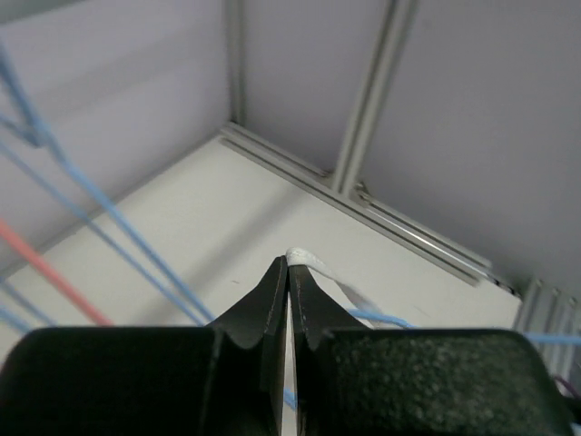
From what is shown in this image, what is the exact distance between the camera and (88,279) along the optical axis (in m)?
0.585

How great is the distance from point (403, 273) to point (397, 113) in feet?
0.918

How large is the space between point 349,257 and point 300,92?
0.348 metres

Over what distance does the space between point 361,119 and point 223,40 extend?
0.369 m

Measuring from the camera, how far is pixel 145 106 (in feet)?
2.147

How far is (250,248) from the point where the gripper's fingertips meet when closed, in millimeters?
505

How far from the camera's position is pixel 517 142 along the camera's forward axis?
0.516 meters

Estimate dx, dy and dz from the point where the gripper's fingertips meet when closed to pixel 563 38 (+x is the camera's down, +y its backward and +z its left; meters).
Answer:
(-0.235, -0.267, -0.321)

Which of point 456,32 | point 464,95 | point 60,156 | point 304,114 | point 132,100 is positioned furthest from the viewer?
point 304,114

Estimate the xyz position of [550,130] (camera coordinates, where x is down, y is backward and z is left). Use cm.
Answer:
(-12.7, -48.1, -35.2)

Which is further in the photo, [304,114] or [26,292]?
[304,114]

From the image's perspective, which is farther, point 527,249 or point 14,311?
point 527,249

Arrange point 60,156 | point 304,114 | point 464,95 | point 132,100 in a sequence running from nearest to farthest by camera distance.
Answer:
point 464,95 < point 60,156 < point 132,100 < point 304,114

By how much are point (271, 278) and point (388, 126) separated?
0.570 m

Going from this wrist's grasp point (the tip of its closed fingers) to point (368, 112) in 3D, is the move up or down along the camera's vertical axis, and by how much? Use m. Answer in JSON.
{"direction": "up", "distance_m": 0.188}

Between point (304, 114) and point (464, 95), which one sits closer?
point (464, 95)

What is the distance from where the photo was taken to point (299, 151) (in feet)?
2.747

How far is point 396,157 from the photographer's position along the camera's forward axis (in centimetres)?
65.9

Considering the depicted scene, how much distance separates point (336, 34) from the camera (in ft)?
1.962

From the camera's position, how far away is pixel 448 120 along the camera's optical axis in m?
0.555

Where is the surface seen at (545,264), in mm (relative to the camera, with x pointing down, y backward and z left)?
(73, -624, -448)

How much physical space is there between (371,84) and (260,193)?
316 millimetres

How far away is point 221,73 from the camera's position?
771 millimetres

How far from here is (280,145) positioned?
86.7 cm

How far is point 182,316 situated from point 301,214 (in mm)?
292

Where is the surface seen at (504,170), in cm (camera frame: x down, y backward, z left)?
(-8.4, -55.5, -33.3)

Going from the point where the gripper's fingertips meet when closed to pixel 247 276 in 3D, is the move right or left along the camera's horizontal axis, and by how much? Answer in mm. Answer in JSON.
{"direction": "left", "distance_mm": 76}
